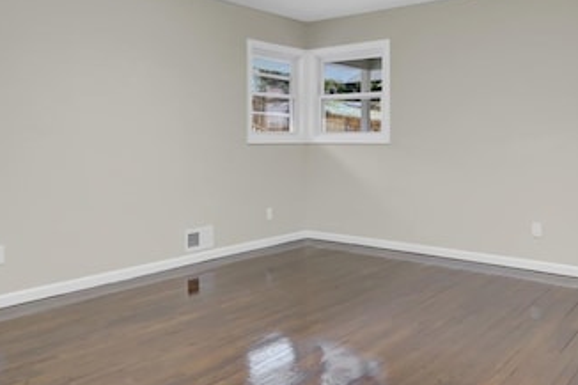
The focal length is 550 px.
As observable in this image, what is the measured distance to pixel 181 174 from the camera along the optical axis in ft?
16.8

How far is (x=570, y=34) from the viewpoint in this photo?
15.8 feet

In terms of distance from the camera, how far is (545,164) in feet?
16.6

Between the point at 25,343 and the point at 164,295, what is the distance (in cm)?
118

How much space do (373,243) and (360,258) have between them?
0.57m

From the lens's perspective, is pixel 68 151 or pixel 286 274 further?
pixel 286 274

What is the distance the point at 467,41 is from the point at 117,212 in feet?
11.9

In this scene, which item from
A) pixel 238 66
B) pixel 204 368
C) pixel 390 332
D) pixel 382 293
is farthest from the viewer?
pixel 238 66

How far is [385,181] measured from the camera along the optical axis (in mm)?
5999

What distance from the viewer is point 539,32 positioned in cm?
497

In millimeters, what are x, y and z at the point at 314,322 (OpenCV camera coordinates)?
(153, 816, 3706)

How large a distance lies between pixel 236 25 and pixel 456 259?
125 inches

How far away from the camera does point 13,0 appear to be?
3714 millimetres

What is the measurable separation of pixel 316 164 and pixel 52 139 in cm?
325

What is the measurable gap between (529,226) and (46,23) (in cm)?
443

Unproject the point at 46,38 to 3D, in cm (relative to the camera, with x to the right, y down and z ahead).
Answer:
(-182, -116, 394)

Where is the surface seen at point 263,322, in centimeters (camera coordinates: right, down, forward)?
(-18, 82, 368)

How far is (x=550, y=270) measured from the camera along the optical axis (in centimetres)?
510

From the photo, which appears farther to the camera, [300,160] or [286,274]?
[300,160]

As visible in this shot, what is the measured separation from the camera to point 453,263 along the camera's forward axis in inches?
214

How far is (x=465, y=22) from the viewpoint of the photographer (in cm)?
536

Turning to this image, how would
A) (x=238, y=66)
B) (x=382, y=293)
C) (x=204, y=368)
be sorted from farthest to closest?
(x=238, y=66) → (x=382, y=293) → (x=204, y=368)

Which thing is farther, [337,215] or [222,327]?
[337,215]
